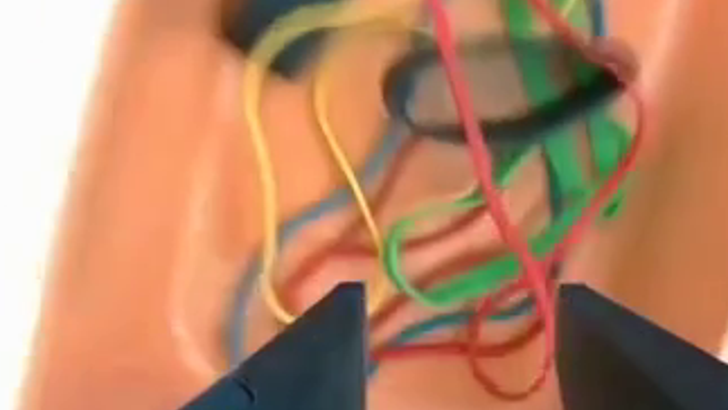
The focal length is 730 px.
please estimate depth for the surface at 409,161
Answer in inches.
7.5
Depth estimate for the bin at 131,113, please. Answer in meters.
0.182
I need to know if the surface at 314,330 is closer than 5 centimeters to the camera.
Nope.
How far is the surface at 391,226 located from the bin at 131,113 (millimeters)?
72
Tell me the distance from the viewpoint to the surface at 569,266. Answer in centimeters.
20.1
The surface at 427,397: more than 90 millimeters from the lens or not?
Yep.
